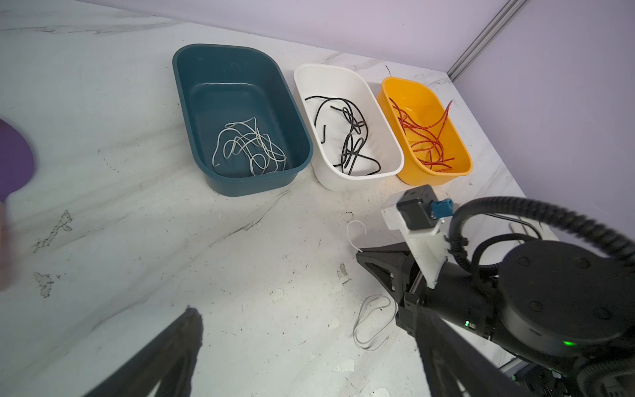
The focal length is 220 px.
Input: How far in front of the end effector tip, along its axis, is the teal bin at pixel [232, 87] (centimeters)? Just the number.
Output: 39.5
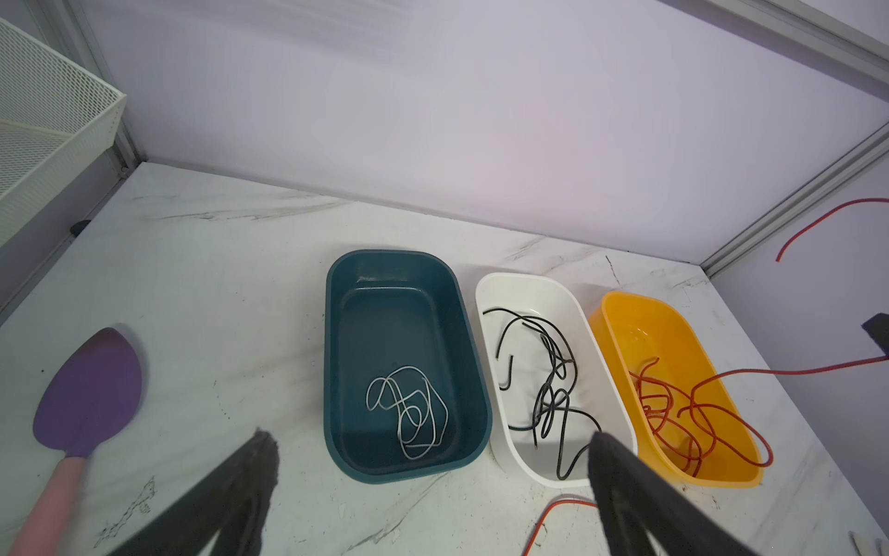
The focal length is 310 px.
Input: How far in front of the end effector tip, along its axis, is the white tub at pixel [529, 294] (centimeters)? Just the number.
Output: 34.9
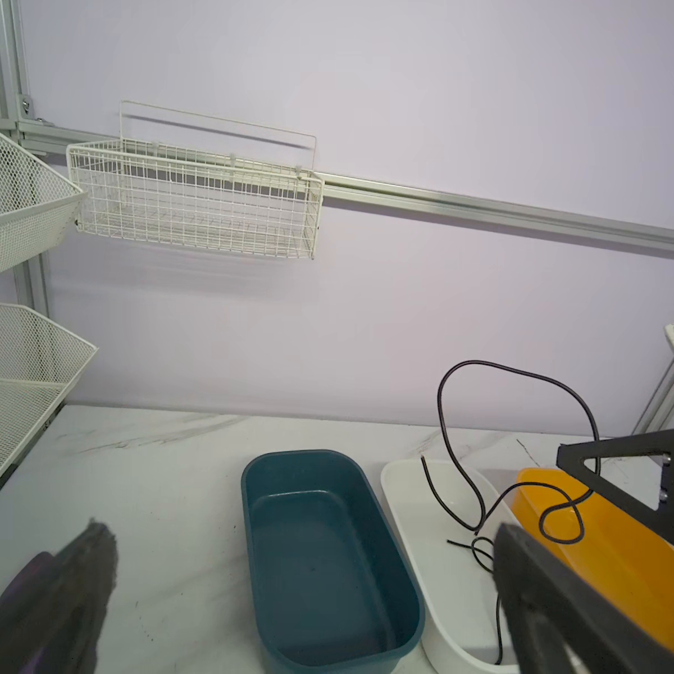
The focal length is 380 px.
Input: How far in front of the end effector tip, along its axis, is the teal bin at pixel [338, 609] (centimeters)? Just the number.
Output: 17.8
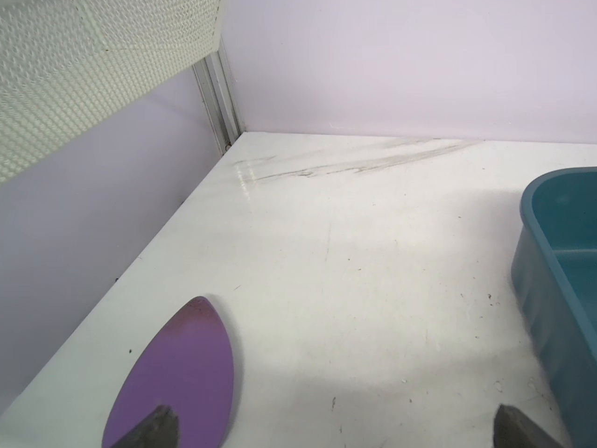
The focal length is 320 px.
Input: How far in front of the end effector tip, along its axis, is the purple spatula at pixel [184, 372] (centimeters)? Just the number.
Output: 8.0
